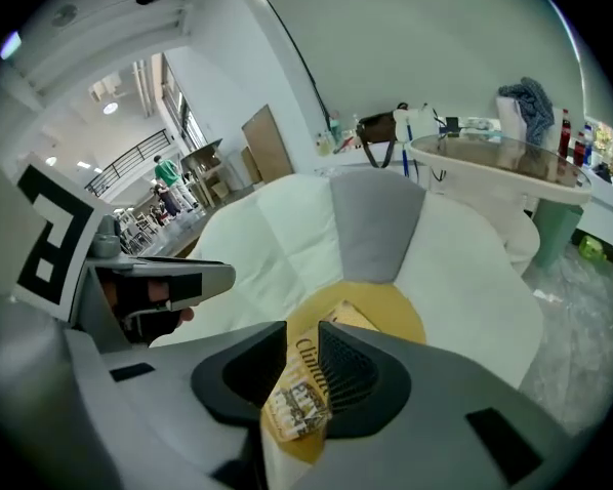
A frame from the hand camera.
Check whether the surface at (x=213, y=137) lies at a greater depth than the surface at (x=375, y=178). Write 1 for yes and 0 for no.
1

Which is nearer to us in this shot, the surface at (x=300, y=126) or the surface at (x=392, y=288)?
The surface at (x=392, y=288).

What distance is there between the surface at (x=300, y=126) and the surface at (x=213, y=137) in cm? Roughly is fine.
206 cm.

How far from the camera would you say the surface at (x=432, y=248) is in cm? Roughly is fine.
27 cm.

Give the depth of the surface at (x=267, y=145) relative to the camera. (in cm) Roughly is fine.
140 cm.

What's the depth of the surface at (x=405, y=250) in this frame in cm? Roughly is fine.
34 cm.

